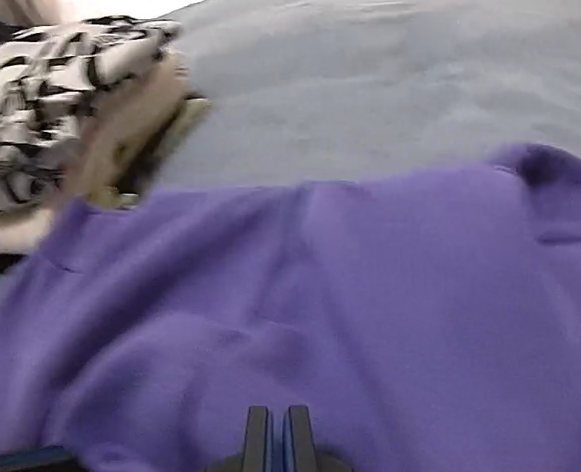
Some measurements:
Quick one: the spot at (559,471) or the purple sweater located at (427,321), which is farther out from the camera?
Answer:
purple sweater located at (427,321)
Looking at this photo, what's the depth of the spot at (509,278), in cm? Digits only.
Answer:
16.9
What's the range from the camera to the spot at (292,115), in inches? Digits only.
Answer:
17.1
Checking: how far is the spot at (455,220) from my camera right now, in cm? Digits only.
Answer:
19.6
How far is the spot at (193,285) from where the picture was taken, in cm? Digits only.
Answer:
23.1
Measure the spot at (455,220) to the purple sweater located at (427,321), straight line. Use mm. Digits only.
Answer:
50
